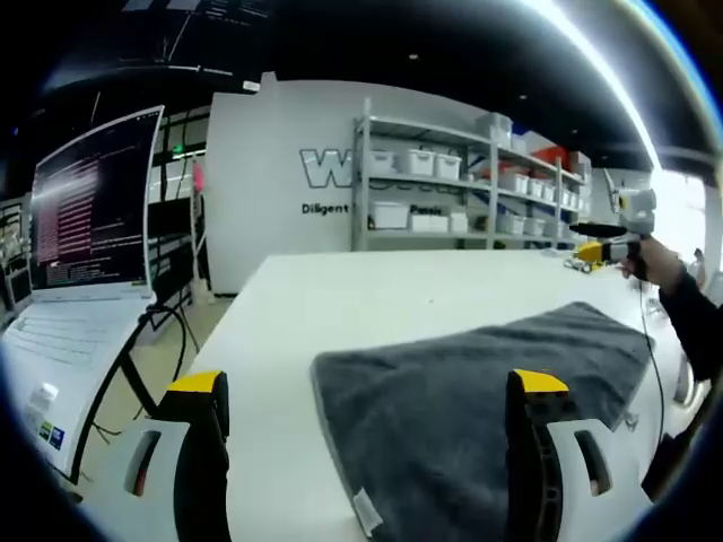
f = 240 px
Question: What's the difference between how far the point at [548, 209] is and how far the point at [282, 113] is from the camera?
Answer: 3.8 ft

Question: Along the viewing direction, how far away is the point at [242, 281]?
Answer: 8.3 ft

Question: Could you estimate how far the point at [406, 215] is from the camera?
Answer: 8.1 ft

Question: Is it the case that the point at [542, 288] is closer to the camera than the point at [393, 215]?
Answer: yes

Question: Give me the depth of the point at [327, 166].
Answer: 8.2 ft

Question: how far is it the point at [548, 209] to the point at [327, 166]
Answer: 12.6 ft

